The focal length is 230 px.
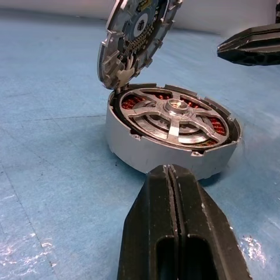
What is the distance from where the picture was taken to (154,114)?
15.8 cm

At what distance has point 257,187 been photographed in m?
0.166

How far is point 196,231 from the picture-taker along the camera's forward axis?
60mm

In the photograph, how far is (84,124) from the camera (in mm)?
189

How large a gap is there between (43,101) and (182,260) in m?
0.186

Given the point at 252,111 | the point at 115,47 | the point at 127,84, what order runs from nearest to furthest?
the point at 115,47, the point at 127,84, the point at 252,111

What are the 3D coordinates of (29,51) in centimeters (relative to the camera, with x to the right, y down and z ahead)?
(-14.2, -11.4, 29.8)

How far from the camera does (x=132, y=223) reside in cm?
7.0

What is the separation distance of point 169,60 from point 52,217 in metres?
0.344

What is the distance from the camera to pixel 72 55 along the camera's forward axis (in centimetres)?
32.0

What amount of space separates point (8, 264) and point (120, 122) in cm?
8.6

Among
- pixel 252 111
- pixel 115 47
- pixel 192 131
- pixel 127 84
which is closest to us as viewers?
pixel 115 47

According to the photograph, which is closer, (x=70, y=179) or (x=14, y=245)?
(x=14, y=245)

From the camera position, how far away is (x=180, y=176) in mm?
82

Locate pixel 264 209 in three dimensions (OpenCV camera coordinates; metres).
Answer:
(0.082, 0.046, 0.148)

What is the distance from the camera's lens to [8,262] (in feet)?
0.314

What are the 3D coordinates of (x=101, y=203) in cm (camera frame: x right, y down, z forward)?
(-2.1, 3.6, 12.8)

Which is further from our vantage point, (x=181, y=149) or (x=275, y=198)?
(x=275, y=198)

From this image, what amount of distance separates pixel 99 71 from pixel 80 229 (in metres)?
0.088

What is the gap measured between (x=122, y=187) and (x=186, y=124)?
2.38 inches

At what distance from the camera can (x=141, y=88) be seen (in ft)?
0.609

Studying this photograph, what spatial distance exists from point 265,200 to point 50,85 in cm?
21.4
